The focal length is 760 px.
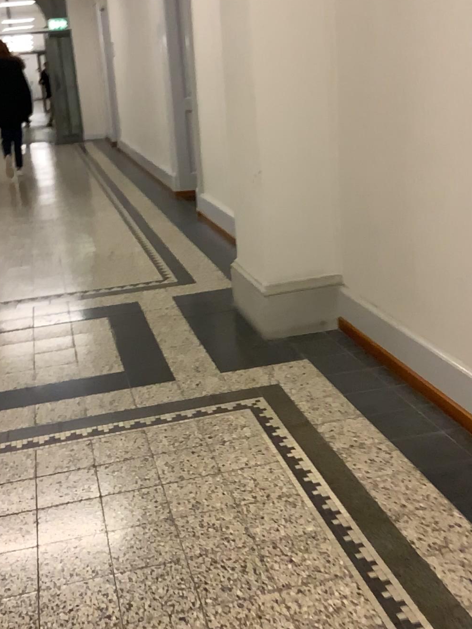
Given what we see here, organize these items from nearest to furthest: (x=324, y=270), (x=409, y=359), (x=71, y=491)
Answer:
(x=71, y=491)
(x=409, y=359)
(x=324, y=270)

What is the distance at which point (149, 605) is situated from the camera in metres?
1.97

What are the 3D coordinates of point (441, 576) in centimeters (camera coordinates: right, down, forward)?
(52, 66, 199)

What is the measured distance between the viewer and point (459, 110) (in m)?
2.49

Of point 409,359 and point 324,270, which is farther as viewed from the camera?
point 324,270

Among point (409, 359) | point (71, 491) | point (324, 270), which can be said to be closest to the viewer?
point (71, 491)

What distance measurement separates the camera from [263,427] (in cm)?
285

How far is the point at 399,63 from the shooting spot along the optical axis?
284cm

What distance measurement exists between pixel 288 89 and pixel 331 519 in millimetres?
1968

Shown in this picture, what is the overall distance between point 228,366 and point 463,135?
4.74 ft

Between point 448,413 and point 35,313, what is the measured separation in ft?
7.70

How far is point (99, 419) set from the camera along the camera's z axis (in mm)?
2994

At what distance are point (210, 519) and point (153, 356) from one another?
1.30 metres

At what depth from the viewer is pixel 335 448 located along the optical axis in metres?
2.65

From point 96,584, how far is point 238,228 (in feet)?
6.45

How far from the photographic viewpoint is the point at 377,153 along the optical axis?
3.15 m

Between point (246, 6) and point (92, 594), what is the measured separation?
249cm

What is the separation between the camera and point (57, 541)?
2.25 m

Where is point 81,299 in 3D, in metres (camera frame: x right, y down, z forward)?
(-0.89, -0.09, 4.35)

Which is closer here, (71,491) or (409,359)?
(71,491)

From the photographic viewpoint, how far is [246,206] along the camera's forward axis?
3552 millimetres

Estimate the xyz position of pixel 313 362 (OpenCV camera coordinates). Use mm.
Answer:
(338, 211, 3359)
